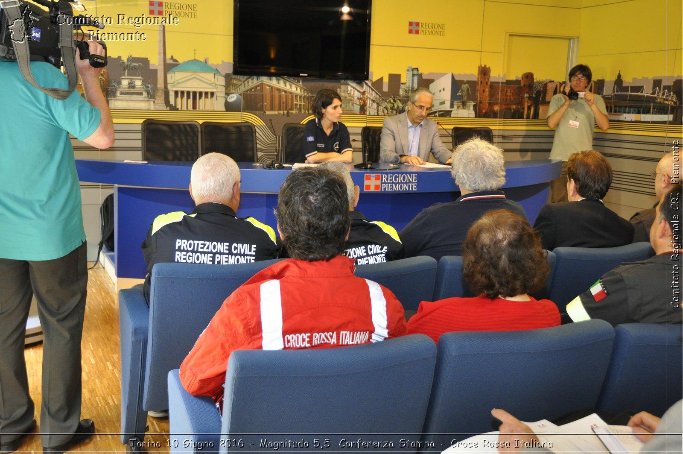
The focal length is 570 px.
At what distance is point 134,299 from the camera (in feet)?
7.18

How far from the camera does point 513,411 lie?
1378 mm

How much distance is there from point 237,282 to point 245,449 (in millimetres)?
682

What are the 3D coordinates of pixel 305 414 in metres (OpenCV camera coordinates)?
(-0.07, 0.39, 1.19)

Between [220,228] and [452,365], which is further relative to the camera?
[220,228]

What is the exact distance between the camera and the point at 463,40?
6668mm

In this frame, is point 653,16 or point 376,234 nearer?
point 376,234

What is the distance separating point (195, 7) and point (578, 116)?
4.11m

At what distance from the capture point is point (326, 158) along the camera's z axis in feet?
15.2

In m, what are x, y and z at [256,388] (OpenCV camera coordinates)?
(-0.16, 0.31, 1.11)

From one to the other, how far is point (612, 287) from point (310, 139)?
3.36 m

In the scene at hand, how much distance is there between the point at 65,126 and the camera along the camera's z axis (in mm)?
2102

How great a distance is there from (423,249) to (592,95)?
4650 millimetres

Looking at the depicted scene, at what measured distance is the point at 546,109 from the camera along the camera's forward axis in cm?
723

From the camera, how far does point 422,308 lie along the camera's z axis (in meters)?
1.69

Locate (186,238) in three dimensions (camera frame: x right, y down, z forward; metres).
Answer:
(-0.55, 0.04, 2.04)

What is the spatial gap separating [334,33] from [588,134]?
9.62 feet

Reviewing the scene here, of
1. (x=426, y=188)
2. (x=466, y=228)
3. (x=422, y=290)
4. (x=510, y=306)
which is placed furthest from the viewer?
(x=426, y=188)

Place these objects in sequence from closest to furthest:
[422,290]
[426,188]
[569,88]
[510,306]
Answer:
[510,306], [422,290], [426,188], [569,88]

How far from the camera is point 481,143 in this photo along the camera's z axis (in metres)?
3.01

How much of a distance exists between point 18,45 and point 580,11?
707 centimetres

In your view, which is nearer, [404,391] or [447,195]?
[404,391]

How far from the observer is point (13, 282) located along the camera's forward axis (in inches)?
86.0
